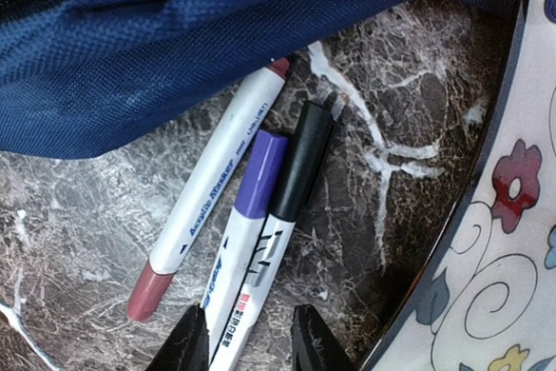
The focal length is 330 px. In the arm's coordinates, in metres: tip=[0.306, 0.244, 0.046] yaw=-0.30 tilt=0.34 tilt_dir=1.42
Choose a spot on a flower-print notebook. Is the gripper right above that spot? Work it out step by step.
Flower-print notebook: pixel (479, 320)
Going straight down, the gripper lands at: (254, 287)
Error right in the picture: about 0.106 m
Error up in the picture: about -0.027 m
Picture right, in the arm's axes = (cos(yaw), sin(yaw)) = (cos(-0.30), sin(-0.30)) = (0.955, -0.296)
Picture up, in the arm's axes = (-sin(yaw), cos(yaw)) = (0.296, 0.955)
Move = error right * picture right + error up * picture up = 0.106 * (0.955, -0.296) + (-0.027) * (0.296, 0.955) = (0.093, -0.057) m
New position = tip + move = (0.306, 0.244) + (0.093, -0.057) = (0.399, 0.187) m
Distance to move = sqrt(0.093^2 + (-0.057)^2) = 0.109 m
Lined up (within 0.02 m)? 0.109 >= 0.02, so no
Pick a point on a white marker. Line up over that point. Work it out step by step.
White marker: pixel (257, 93)
Going straight down, the gripper lands at: (254, 287)
Error right in the picture: about 0.001 m
Error up in the picture: about 0.071 m
Picture right, in the arm's axes = (cos(yaw), sin(yaw)) = (cos(-0.30), sin(-0.30)) = (0.955, -0.296)
Picture up, in the arm's axes = (-sin(yaw), cos(yaw)) = (0.296, 0.955)
Move = error right * picture right + error up * picture up = 0.001 * (0.955, -0.296) + 0.071 * (0.296, 0.955) = (0.022, 0.068) m
New position = tip + move = (0.306, 0.244) + (0.022, 0.068) = (0.328, 0.312) m
Distance to move = sqrt(0.022^2 + 0.068^2) = 0.071 m
Lined up to begin with (within 0.02 m)? 0.071 >= 0.02, so no
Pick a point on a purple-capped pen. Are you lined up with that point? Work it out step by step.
Purple-capped pen: pixel (249, 212)
Going straight down, the gripper lands at: (254, 287)
Error right in the picture: about -0.002 m
Error up in the picture: about 0.030 m
Picture right, in the arm's axes = (cos(yaw), sin(yaw)) = (cos(-0.30), sin(-0.30)) = (0.955, -0.296)
Picture up, in the arm's axes = (-sin(yaw), cos(yaw)) = (0.296, 0.955)
Move = error right * picture right + error up * picture up = -0.002 * (0.955, -0.296) + 0.030 * (0.296, 0.955) = (0.007, 0.029) m
New position = tip + move = (0.306, 0.244) + (0.007, 0.029) = (0.313, 0.273) m
Distance to move = sqrt(0.007^2 + 0.029^2) = 0.030 m
Lined up (within 0.02 m)? 0.030 >= 0.02, so no
